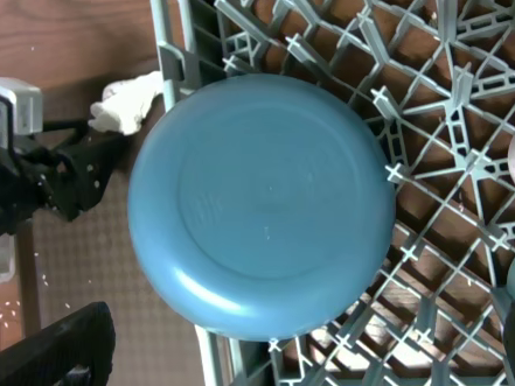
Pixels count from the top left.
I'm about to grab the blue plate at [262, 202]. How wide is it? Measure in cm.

17.6

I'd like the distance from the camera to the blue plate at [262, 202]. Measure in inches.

9.8

